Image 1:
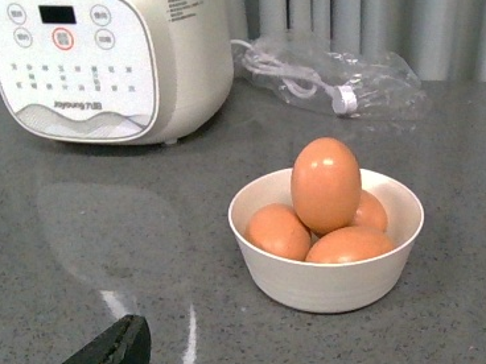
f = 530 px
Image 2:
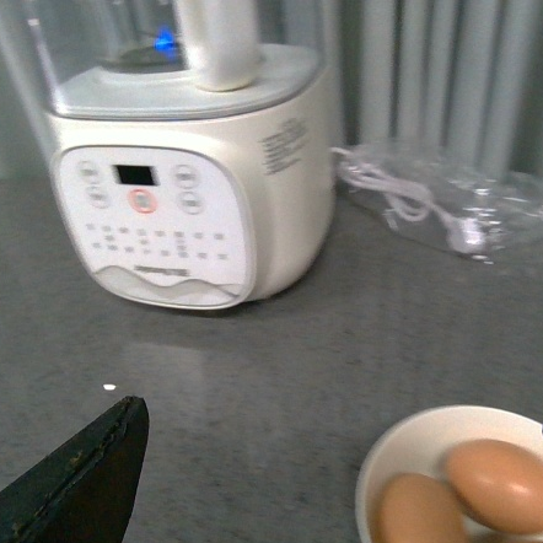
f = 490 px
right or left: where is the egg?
right

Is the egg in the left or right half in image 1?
right

